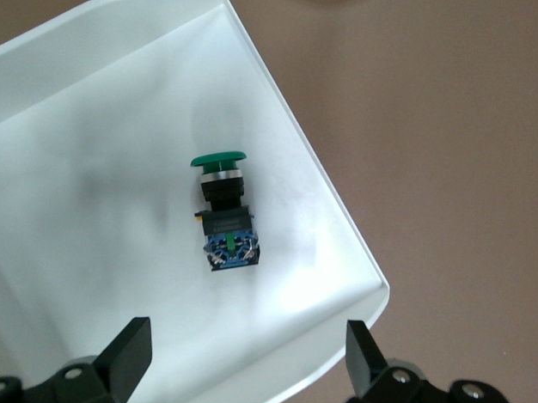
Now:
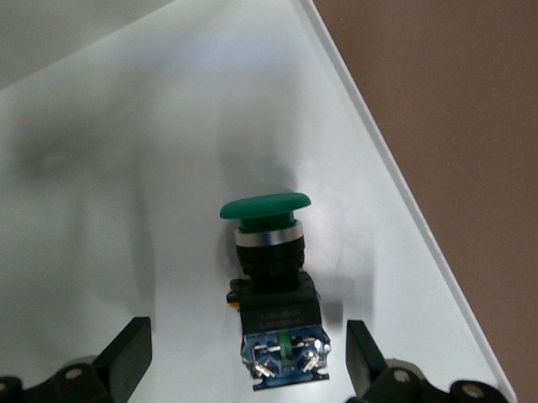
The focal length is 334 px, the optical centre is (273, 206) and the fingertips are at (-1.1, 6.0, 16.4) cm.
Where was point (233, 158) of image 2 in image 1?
[201, 135]
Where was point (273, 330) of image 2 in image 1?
[222, 232]
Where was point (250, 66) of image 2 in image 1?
[211, 75]
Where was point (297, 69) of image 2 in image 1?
[241, 76]
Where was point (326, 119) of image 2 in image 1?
[260, 107]
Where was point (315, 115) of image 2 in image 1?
[254, 105]
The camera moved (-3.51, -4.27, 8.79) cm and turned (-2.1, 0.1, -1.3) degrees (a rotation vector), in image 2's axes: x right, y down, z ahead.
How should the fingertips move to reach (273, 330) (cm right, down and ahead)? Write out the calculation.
In image 1: (222, 232)
Lens distortion: small
Corrected for the turn = (222, 232) rotated by (2.1, -0.1, 1.3) degrees = (221, 219)
Disparity in y = 219 − 330 = -111 px
Pixels from centre = 219 − 206 = 13 px
Depth = (focal length × move down − pixels from centre × move ahead) / disparity = (334 × (-4.27) − 13 × 8.79) / (-111) = (-1426.18 − 114.27) / (-111) = -1540.45 / (-111) = 13.9 cm
Right of the camera = (x − centre x) × depth / focal length = (273 − 273) × 13.9 / 334 = 0.0 cm
Down from the camera = (y − centre y) × depth / focal length = (330 − 206) × 13.9 / 334 = 5.2 cm
From the fingertips = (right, down, depth) − fingertips = (0.0, 5.2, 13.9) − (-1.1, 6.0, 16.4) = (1.1, -0.8, -2.5) cm
Would closing now pinch that exact spot? maybe
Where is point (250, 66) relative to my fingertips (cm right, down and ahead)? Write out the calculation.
In image 1: (211, 75)
Lens distortion: small
Corrected for the turn = (211, 75) rotated by (2.1, -0.1, 1.3) degrees = (213, 59)
Disparity in x = 213 − 250 = -37 px
Pixels from centre = 213 − 273 = -60 px
Depth = (focal length × move right − pixels from centre × move ahead) / disparity = (334 × (-3.51) − (-60) × 8.79) / (-37) = (-1172.34 − (-527.4)) / (-37) = -644.94 / (-37) = 17.4 cm
Right of the camera = (x − centre x) × depth / focal length = (250 − 273) × 17.4 / 334 = -1.2 cm
Down from the camera = (y − centre y) × depth / focal length = (66 − 206) × 17.4 / 334 = -7.3 cm
From the fingertips = (right, down, depth) − fingertips = (-1.2, -7.3, 17.4) − (-1.1, 6.0, 16.4) = (-0.1, -13.3, 1.0) cm
Would closing now pinch that exact spot? no
